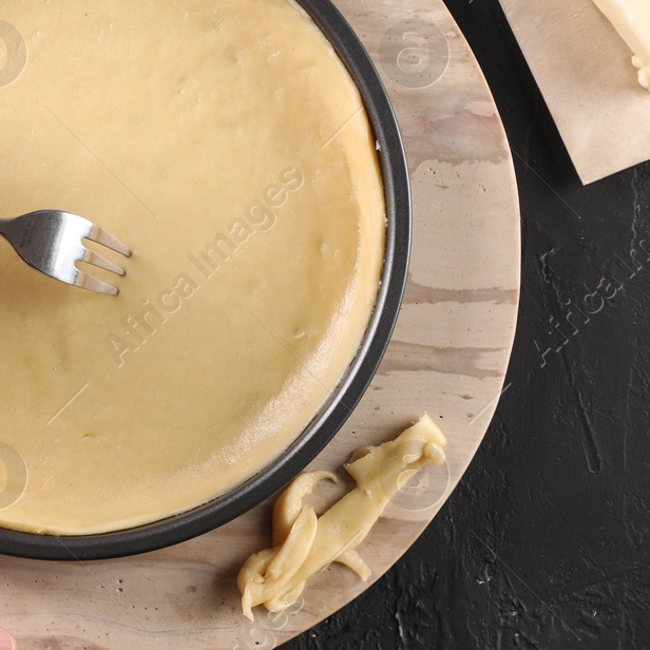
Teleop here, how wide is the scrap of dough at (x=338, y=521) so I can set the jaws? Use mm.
46 mm

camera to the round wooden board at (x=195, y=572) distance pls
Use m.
0.474 m

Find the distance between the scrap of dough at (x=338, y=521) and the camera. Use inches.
18.4 in

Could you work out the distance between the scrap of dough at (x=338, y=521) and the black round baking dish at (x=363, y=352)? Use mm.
72 mm

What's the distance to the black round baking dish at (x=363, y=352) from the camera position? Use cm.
44.0 cm

